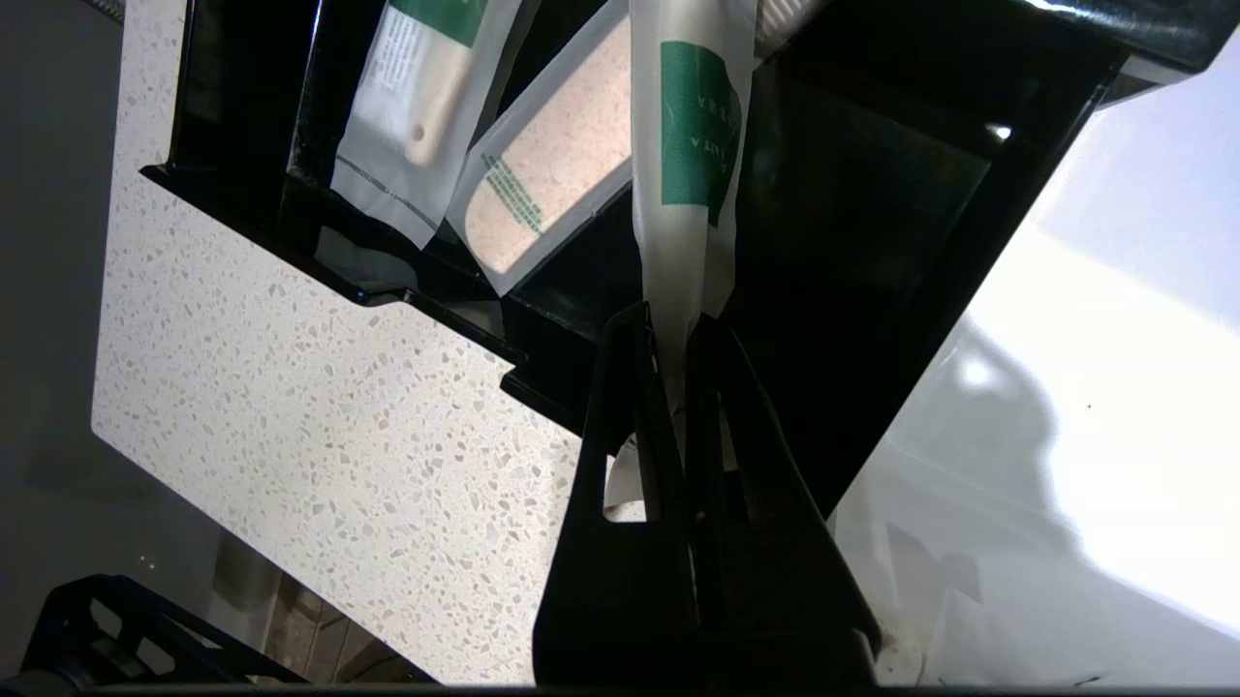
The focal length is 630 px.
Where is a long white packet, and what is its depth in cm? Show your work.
Position in the image: (432, 59)
Endpoints: (359, 84), (476, 126)
Apparent size = √((476 - 359)² + (126 - 84)²) = 124 px
True size ≈ 3.6 cm
Depth = focal length · true size / apparent size = 630 · 3.6 / 124 = 18.3 cm
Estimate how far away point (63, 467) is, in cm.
93.0
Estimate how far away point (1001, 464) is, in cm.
17.3
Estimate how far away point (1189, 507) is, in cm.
16.3
